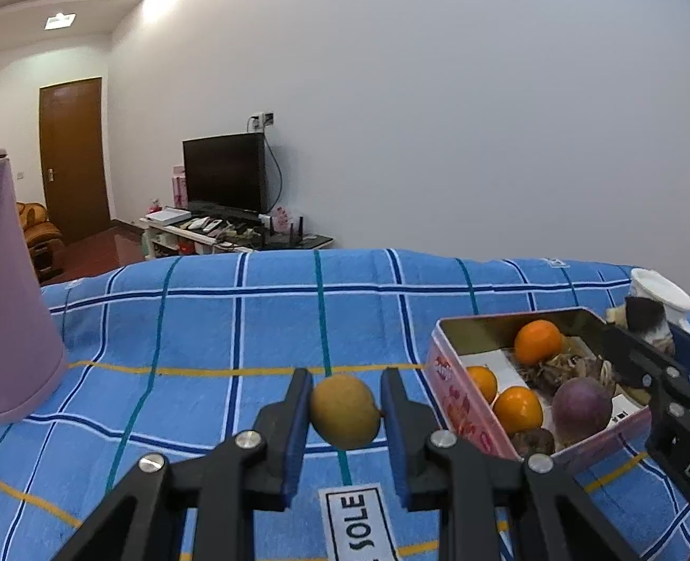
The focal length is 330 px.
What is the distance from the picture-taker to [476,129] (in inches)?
43.36

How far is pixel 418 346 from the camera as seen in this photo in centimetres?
29.4

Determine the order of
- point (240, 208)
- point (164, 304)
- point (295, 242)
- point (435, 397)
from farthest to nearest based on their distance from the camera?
1. point (240, 208)
2. point (295, 242)
3. point (164, 304)
4. point (435, 397)

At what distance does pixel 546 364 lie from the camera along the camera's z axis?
0.23m

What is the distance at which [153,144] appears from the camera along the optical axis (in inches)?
92.96

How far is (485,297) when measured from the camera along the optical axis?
320 millimetres

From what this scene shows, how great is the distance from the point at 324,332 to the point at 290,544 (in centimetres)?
18.4

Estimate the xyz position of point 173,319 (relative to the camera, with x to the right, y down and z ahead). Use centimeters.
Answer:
(-16.2, 3.5, 27.5)

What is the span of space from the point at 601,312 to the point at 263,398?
41.2 centimetres

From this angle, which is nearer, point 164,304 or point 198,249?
point 164,304

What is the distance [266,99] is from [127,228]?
2.75 meters

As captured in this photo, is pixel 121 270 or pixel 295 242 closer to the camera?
pixel 121 270

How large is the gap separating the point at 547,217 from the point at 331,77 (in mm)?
1151

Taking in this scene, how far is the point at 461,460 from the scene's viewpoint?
0.213 ft

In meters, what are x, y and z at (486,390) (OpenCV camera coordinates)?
(0.103, 0.079, 0.209)

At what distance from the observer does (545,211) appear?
1058mm

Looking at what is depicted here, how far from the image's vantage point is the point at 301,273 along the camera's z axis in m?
0.32

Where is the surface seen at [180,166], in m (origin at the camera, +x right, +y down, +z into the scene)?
(-1.201, -0.847, 2.046)

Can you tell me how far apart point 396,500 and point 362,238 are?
144.0 cm

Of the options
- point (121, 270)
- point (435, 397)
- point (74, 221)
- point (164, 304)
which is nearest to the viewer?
point (435, 397)

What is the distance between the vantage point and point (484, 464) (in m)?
0.06

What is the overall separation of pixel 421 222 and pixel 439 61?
2.357 feet
